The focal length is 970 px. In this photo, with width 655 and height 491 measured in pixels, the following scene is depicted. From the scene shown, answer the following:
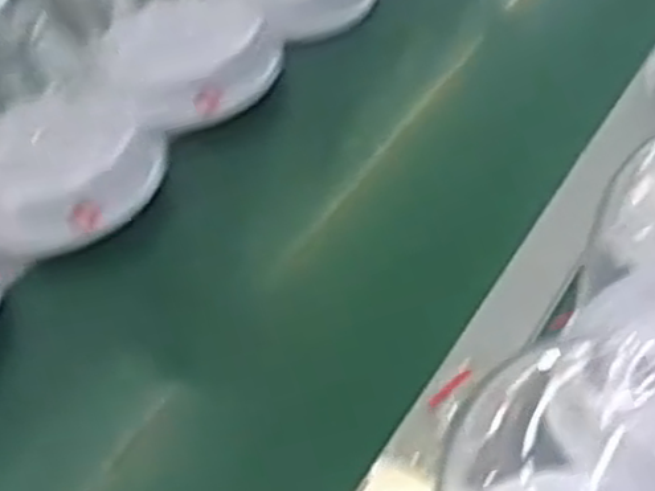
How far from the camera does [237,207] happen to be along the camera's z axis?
0.838 m

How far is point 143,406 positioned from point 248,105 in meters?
0.260

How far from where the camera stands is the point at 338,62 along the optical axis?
899mm

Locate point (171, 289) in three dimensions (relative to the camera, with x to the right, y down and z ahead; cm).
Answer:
(-12.6, 3.6, 78.5)

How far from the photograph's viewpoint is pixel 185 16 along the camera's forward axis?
2.496 ft

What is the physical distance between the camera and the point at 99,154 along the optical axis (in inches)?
27.48

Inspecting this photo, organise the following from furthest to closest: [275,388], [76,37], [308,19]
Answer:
[275,388] > [308,19] > [76,37]

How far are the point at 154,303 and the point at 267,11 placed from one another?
0.255 meters

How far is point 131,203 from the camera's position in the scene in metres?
0.704

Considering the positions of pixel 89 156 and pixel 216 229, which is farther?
pixel 216 229

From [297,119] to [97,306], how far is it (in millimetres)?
254

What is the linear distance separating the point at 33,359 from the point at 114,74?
0.690 feet

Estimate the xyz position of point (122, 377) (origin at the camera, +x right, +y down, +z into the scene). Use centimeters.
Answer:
(-16.1, 10.5, 76.0)

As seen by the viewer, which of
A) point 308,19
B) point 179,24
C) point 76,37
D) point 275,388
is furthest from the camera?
point 275,388

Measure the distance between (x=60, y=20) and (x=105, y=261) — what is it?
17.0 cm

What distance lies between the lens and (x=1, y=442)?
2.246 ft

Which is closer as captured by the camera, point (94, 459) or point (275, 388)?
point (94, 459)

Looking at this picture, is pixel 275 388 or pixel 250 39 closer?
pixel 250 39

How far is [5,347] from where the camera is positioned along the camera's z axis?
67.4 centimetres

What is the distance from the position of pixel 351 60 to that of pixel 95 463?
431 millimetres

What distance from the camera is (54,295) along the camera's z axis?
701 millimetres

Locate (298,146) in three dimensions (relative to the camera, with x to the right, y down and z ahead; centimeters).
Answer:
(-2.6, -8.7, 88.2)

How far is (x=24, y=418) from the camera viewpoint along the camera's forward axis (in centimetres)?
69.8
